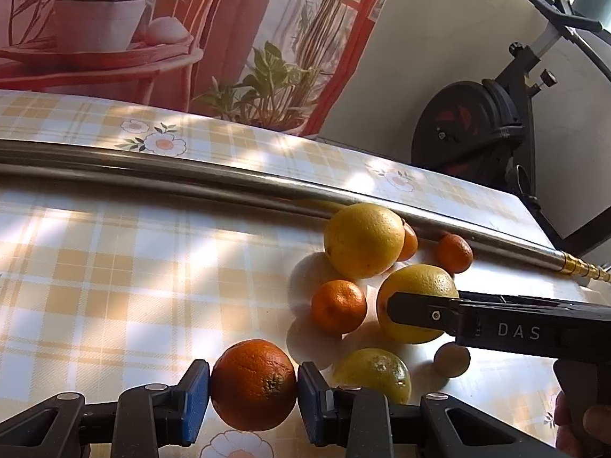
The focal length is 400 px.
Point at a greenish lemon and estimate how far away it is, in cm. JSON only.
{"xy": [374, 374], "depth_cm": 19.9}
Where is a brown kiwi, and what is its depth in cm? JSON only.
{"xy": [452, 360], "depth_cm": 25.1}
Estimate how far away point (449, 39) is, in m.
1.153
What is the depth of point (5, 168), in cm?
24.4
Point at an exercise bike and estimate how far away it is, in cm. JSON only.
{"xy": [488, 128], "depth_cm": 101.1}
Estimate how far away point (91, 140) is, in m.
0.314
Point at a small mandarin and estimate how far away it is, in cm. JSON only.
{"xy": [339, 307], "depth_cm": 23.9}
